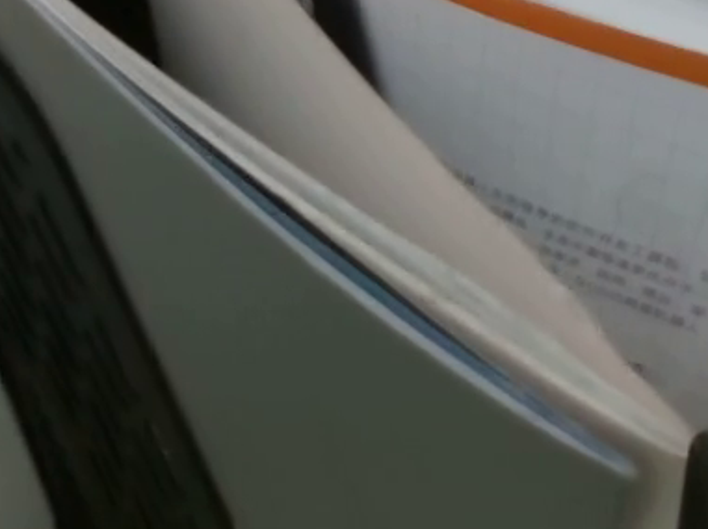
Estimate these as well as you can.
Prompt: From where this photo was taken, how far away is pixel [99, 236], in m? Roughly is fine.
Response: Roughly 0.28 m.

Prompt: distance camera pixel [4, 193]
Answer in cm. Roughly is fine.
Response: Roughly 31 cm.

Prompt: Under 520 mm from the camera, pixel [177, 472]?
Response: Yep.

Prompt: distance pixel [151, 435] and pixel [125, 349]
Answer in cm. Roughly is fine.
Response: Roughly 4 cm.

